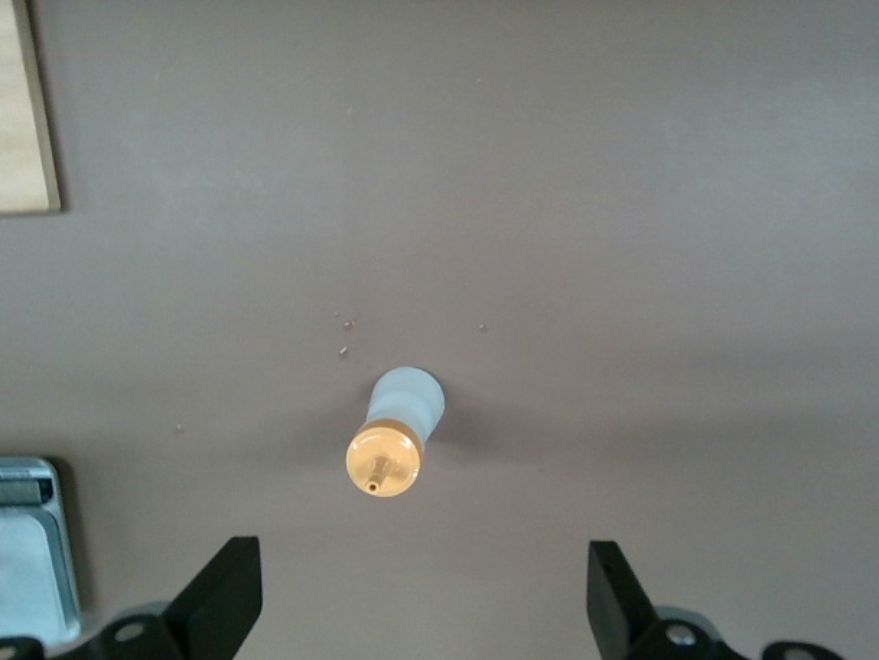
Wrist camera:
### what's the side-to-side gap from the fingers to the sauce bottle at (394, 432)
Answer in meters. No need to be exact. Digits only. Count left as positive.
0.04

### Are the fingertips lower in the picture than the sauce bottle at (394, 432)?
yes

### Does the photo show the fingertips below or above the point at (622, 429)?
below

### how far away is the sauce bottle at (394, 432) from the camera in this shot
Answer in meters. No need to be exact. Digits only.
0.39

